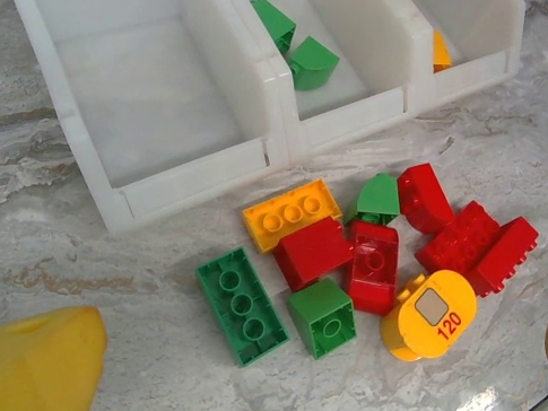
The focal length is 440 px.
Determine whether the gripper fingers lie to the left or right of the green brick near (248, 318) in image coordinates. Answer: Right
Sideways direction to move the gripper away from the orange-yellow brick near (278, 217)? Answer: Right
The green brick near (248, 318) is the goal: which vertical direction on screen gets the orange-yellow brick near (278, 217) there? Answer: Down
